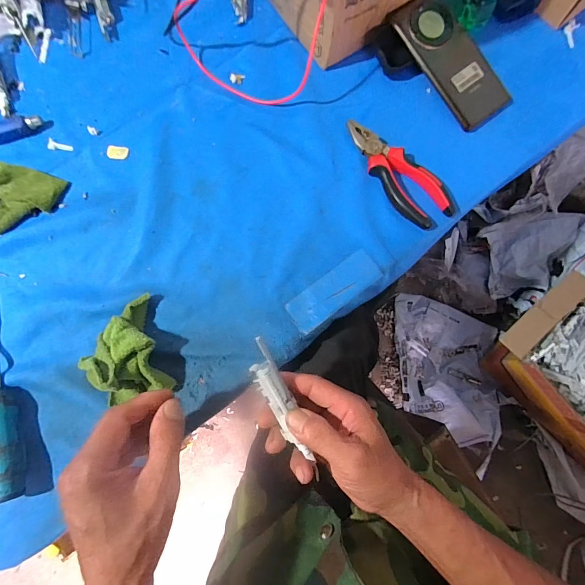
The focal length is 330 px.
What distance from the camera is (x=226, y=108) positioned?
1.420 ft

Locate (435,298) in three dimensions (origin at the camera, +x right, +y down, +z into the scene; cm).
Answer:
(44.0, 2.0, 101.2)

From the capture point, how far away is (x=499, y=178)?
41.1 centimetres

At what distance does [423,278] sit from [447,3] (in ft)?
2.32

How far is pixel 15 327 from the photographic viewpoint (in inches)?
14.45

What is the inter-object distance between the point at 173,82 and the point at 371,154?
0.27 m

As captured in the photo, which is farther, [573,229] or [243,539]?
[573,229]

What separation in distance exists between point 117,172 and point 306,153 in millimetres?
231

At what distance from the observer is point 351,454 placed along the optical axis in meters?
0.26

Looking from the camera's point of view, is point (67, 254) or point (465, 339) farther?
point (465, 339)

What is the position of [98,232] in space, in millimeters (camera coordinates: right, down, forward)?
(-226, -68, 394)

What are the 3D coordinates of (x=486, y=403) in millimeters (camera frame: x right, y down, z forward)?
(509, 293, 850)

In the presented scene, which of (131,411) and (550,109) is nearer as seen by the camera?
(131,411)

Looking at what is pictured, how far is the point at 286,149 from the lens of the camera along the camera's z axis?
0.41 meters

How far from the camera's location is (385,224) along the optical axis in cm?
39.1

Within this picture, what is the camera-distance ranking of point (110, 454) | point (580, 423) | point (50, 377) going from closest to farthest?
point (110, 454), point (50, 377), point (580, 423)

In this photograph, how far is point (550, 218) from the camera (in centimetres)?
80.7

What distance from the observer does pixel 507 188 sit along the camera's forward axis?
0.79m

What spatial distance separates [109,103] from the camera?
17.33 inches

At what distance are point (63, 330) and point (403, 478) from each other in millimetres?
374

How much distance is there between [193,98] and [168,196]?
0.453ft

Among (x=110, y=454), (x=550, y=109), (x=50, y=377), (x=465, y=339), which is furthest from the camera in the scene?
(x=465, y=339)

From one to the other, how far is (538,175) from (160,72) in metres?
0.79
